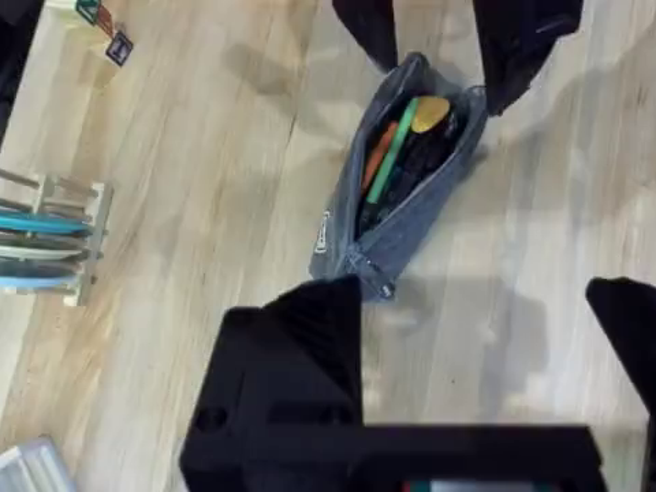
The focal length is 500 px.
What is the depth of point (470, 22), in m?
0.513
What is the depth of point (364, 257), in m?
0.395
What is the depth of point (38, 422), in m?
0.494
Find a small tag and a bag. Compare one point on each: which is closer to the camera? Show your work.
Small tag: pixel (321, 233), depth ≈ 45.3 cm
Bag: pixel (373, 254), depth ≈ 40.4 cm
Depths: 40.4 < 45.3
Closer: bag
